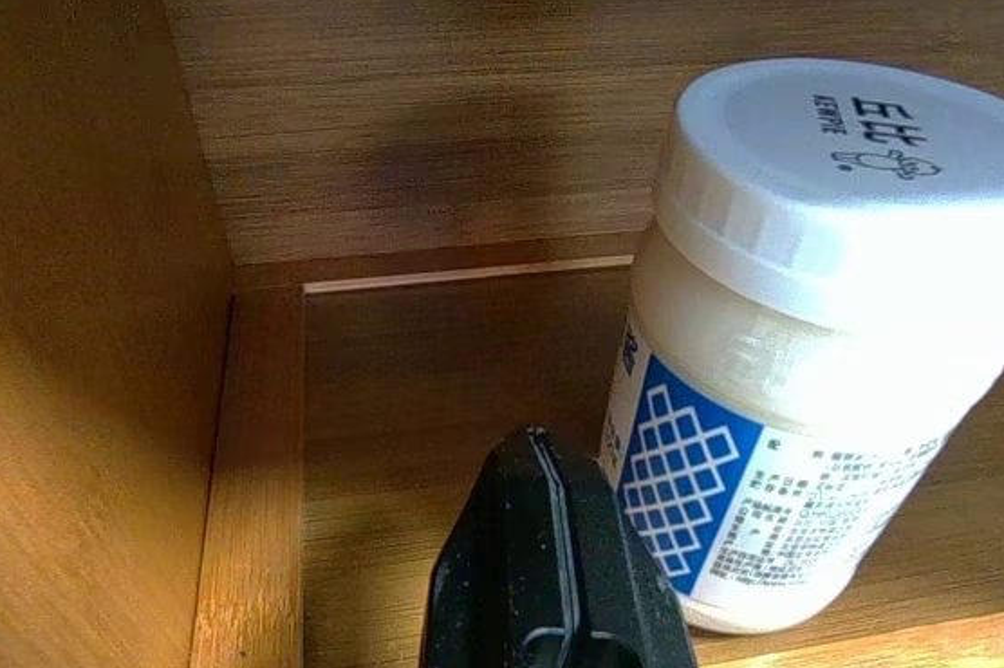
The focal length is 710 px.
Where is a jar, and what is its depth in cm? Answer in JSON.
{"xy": [811, 349], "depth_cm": 10.4}
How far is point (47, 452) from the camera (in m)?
0.11
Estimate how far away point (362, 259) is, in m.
0.28
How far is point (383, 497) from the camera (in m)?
0.19
